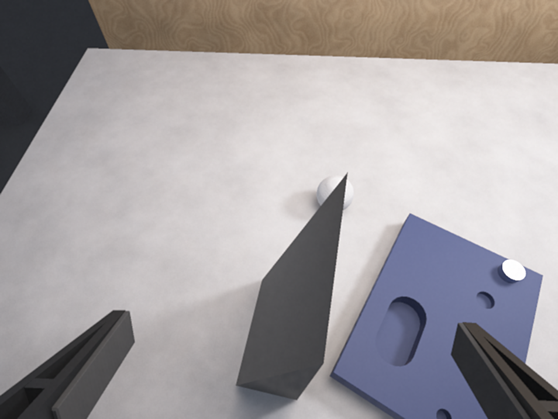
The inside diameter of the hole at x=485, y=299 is 16 mm.
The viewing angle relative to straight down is 33°.
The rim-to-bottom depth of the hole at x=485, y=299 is 6 mm.
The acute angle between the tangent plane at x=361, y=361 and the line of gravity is 90°.
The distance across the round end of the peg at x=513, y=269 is 19 mm.
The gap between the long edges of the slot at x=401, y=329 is 33 mm.
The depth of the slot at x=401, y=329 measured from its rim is 17 mm.
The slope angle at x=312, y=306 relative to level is 74°.
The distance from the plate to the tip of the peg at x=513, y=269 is 9 mm.
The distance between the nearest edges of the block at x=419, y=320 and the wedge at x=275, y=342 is 24 mm.
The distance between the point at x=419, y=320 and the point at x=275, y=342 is 169 mm.
